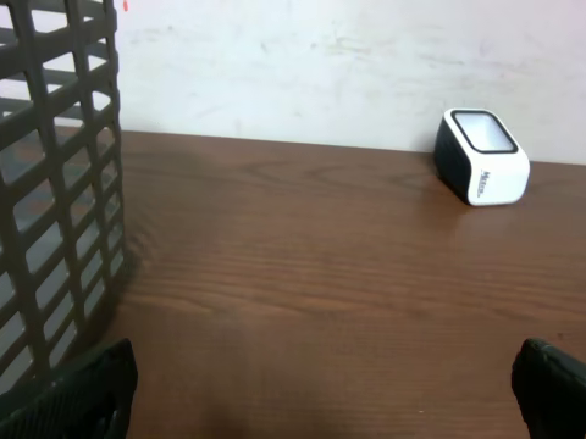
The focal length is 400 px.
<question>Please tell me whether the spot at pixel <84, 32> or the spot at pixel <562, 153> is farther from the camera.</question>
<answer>The spot at pixel <562, 153>.</answer>
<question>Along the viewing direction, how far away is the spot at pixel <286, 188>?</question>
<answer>490 millimetres.</answer>
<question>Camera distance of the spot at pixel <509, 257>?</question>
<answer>403 millimetres.</answer>
